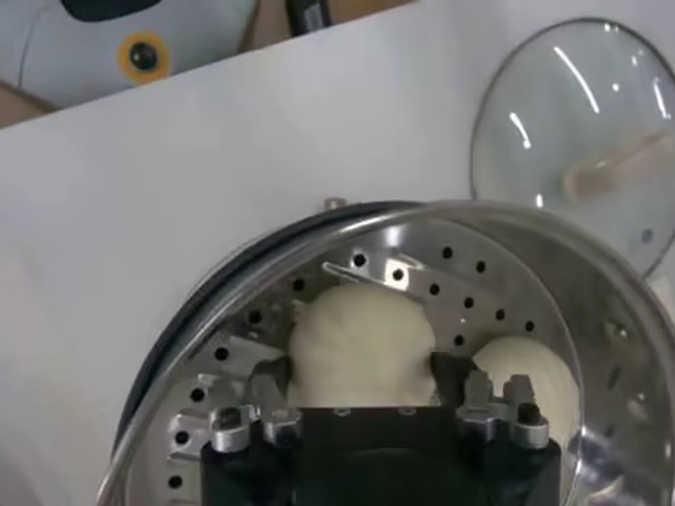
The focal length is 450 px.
Going straight from the baozi at (x=360, y=344) to pixel (x=223, y=227) covers 18.6 centimeters.
Seen from the camera, the baozi at (x=360, y=344) lies at a depth of 22.7 centimeters.
Comparing pixel (x=35, y=387) with pixel (x=441, y=156), the object at greater depth is pixel (x=441, y=156).
The range from the camera to pixel (x=444, y=113) is 42.1 centimeters.
